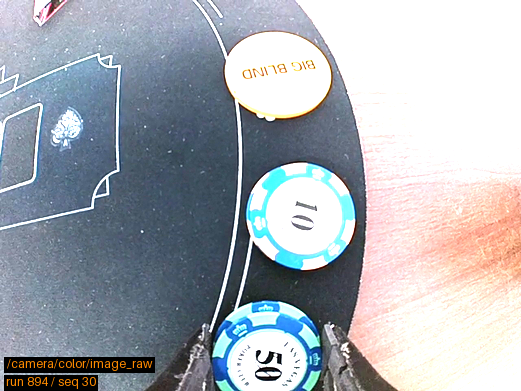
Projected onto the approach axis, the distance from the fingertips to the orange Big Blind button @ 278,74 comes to 6.6cm.
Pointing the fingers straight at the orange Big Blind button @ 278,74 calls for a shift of 0.4cm to the right and 8.9cm up.
